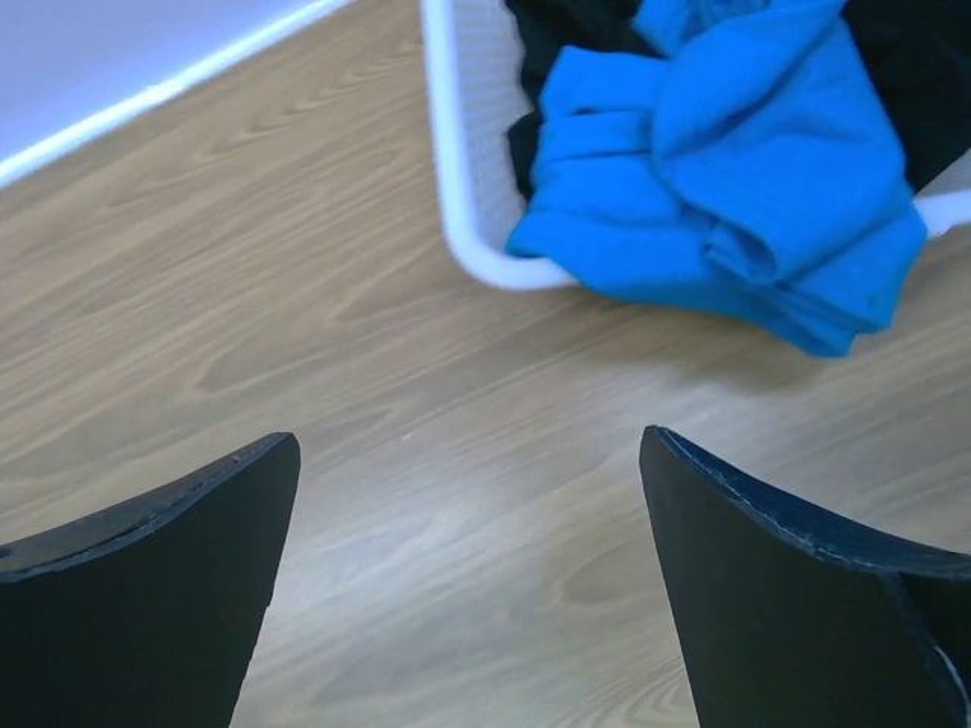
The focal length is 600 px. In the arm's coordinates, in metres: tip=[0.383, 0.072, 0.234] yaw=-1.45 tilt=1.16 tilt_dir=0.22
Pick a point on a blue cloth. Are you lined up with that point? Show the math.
Blue cloth: at (719, 178)
Spot straight below the gripper: (560, 497)
Offset right in the image ≈ 0.084 m
Offset up in the image ≈ 0.117 m
Image right, in the arm's axes = (cos(yaw), sin(yaw)) = (cos(-1.45), sin(-1.45)) = (0.121, -0.993)
Image up, in the arm's axes = (-sin(yaw), cos(yaw)) = (0.993, 0.121)
Move = offset right * image right + offset up * image up = 0.084 * (0.121, -0.993) + 0.117 * (0.993, 0.121) = (0.126, -0.069) m
Target = tip + move = (0.383, 0.072) + (0.126, -0.069) = (0.509, 0.003) m
Length of the move = sqrt(0.126^2 + (-0.069)^2) = 0.144 m
Lined up (within 0.02 m)? 0.144 >= 0.02, so no
